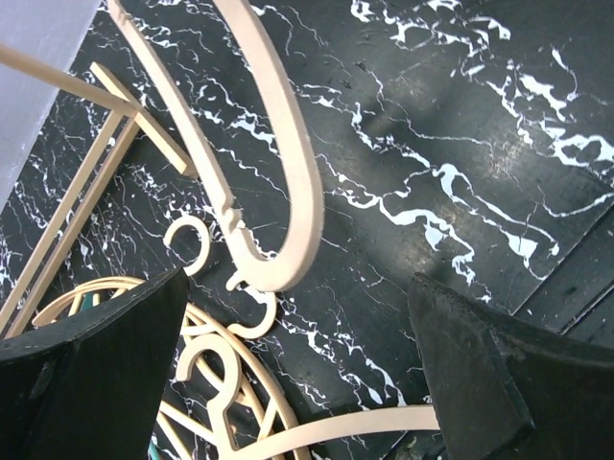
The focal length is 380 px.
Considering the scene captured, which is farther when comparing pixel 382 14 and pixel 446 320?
pixel 382 14

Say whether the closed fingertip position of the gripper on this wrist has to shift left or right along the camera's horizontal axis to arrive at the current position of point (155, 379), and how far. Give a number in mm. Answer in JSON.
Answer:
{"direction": "left", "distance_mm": 44}

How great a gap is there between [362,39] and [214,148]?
0.634 ft

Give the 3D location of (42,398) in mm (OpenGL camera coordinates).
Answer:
(-47, -30, -68)

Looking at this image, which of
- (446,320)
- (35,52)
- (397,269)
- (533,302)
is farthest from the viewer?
(35,52)

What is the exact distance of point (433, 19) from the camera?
0.319 m

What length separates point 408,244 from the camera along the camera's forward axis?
30.9 cm

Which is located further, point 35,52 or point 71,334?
point 35,52

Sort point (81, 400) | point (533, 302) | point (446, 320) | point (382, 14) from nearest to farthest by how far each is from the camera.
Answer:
point (81, 400) → point (446, 320) → point (533, 302) → point (382, 14)

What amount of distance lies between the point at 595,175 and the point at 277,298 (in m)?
0.269

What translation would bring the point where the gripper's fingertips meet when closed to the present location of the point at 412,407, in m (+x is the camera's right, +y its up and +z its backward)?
(0.084, -0.110, -0.125)

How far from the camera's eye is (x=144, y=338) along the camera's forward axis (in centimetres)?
11.1

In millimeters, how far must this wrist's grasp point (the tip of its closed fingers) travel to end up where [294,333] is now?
217

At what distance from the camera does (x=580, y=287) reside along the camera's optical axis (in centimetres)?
25.2

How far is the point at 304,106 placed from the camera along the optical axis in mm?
374

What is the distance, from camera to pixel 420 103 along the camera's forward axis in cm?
31.7

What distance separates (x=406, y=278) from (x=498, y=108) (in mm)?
149

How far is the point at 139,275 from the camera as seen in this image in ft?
1.530

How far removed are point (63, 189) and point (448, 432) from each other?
634 mm

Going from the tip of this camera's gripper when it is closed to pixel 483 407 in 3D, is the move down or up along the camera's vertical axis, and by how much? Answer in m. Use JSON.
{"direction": "down", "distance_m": 0.022}

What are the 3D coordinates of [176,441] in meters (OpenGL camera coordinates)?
(-0.125, -0.211, -0.376)

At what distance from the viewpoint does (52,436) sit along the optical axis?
0.072 metres

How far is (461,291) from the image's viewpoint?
286 millimetres

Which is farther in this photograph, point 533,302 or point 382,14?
point 382,14

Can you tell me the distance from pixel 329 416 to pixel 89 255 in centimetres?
39.7

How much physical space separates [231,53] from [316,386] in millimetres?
370

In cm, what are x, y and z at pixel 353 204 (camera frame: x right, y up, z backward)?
(4.8, 2.5, -33.7)
